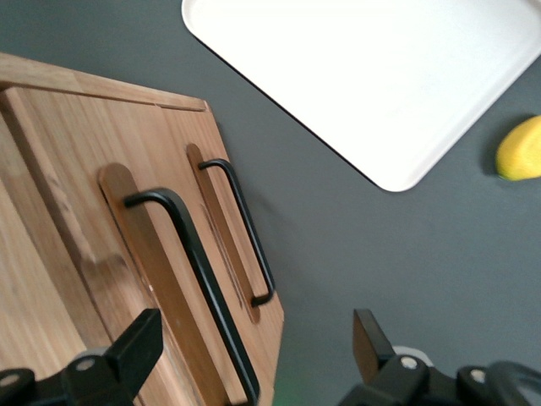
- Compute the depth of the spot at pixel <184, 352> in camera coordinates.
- 20.1cm
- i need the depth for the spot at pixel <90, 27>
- 44.2cm
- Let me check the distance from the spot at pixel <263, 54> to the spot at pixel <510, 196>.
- 37.3cm
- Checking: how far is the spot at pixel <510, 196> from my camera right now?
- 42.3cm
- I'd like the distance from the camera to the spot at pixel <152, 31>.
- 43.3cm
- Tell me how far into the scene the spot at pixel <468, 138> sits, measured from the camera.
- 41.3cm
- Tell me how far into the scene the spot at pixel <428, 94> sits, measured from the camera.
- 40.6cm
